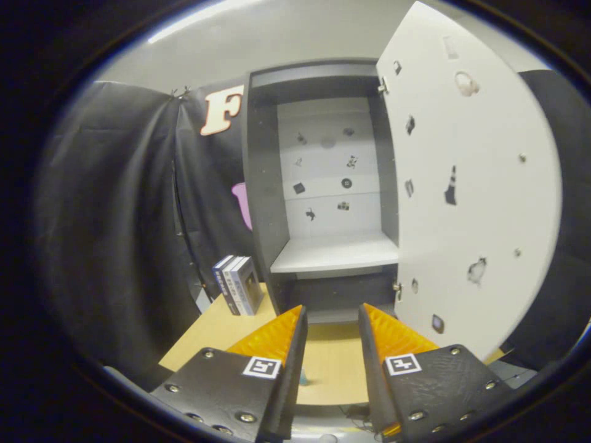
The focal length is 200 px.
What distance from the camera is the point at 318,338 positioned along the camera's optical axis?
56.8 cm

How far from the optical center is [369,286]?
0.644 meters

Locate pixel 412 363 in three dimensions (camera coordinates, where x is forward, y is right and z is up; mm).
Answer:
(52, 44, -67)

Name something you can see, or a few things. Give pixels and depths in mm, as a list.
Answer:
- cabinet door (471, 184): 169 mm
- pale shelf (335, 252): 570 mm
- wooden counter (329, 363): 443 mm

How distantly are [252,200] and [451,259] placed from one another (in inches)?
16.67

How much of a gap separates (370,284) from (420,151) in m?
0.552

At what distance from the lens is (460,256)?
20.0 cm

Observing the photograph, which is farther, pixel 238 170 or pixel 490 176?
pixel 238 170

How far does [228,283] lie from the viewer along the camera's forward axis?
2.382 ft

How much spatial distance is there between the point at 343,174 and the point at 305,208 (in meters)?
0.201

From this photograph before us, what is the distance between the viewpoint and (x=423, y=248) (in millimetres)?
317

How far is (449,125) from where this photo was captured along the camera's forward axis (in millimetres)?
183

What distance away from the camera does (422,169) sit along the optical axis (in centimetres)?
29.2

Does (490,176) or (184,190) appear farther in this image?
(184,190)

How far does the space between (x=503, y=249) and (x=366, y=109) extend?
75.2 centimetres

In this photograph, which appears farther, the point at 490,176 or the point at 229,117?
the point at 229,117

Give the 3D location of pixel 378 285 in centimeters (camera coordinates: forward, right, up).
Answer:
(63.4, 28.7, -26.0)

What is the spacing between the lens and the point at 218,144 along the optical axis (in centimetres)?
90.4
